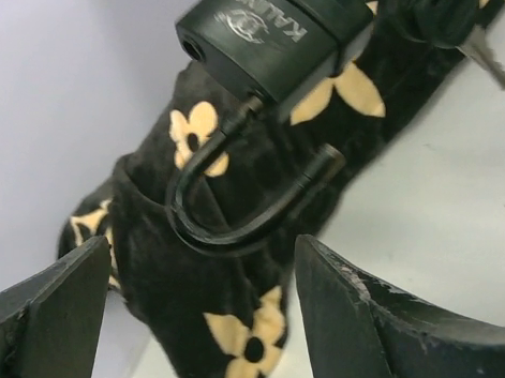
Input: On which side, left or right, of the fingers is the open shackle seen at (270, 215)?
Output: right
